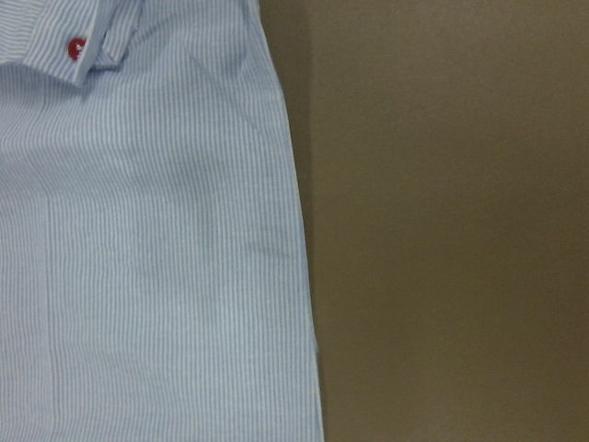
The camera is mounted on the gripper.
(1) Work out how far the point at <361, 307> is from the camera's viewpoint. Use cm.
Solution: Approx. 22.2 centimetres.
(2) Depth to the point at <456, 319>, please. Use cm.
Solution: Approx. 21.5 centimetres.
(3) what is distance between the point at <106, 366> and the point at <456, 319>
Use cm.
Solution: Approx. 19.3 centimetres.
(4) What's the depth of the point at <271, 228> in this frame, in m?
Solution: Approx. 0.224 metres.
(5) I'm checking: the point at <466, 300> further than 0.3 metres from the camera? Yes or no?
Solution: No.
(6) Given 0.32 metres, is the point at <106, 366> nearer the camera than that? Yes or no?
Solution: Yes.
